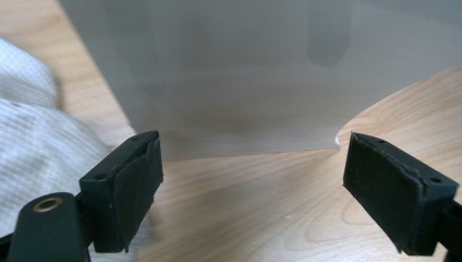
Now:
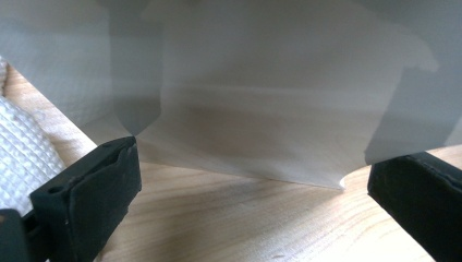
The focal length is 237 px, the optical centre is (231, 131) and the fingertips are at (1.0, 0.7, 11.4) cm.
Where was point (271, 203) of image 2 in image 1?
[280, 175]
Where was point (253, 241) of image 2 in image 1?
[268, 208]
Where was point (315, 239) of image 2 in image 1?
[318, 202]
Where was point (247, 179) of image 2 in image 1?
[257, 157]
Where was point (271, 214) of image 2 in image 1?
[280, 184]
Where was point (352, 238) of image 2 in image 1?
[348, 199]
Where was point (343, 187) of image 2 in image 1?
[339, 144]
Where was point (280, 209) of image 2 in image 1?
[287, 179]
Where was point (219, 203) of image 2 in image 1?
[238, 181]
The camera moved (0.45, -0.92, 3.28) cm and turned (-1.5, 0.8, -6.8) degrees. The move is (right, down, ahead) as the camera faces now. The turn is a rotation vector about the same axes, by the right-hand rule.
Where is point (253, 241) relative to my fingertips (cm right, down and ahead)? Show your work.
In image 1: (268, 208)
Lens distortion: small
Without the rotation = (268, 208) rotated by (1.5, -0.8, 6.8) degrees = (255, 205)
Shift in y = 205 - 241 = -36 px
Pixels from centre = 205 - 131 = 74 px
Depth = (focal length * move down - pixels from centre * move ahead) / shift = (237 * (-0.92) - 74 * 3.28) / (-36) = (-218.04 - 242.72) / (-36) = -460.76 / (-36) = 12.8 cm
Right of the camera = (x - centre x) * depth / focal length = (253 - 231) * 12.8 / 237 = 1.2 cm
Down from the camera = (y - centre y) * depth / focal length = (241 - 131) * 12.8 / 237 = 5.9 cm
Offset = (right, down, depth) - fingertips = (1.2, 5.9, 12.8) - (1.0, 0.7, 11.4) = (0.2, 5.2, 1.4) cm
Between the fingers? no
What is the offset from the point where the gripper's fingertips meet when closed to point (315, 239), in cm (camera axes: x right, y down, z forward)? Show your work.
In image 1: (318, 202)
Lens distortion: small
Without the rotation = (318, 202) rotated by (1.5, -0.8, 6.8) degrees = (305, 204)
Shift in y = 204 - 239 = -35 px
Pixels from centre = 204 - 131 = 73 px
Depth = (focal length * move down - pixels from centre * move ahead) / shift = (237 * (-0.92) - 73 * 3.28) / (-35) = (-218.04 - 239.44) / (-35) = -457.48 / (-35) = 13.1 cm
Right of the camera = (x - centre x) * depth / focal length = (315 - 231) * 13.1 / 237 = 4.6 cm
Down from the camera = (y - centre y) * depth / focal length = (239 - 131) * 13.1 / 237 = 6.0 cm
Offset = (right, down, depth) - fingertips = (4.6, 6.0, 13.1) - (1.0, 0.7, 11.4) = (3.6, 5.3, 1.7) cm
Between the fingers? no
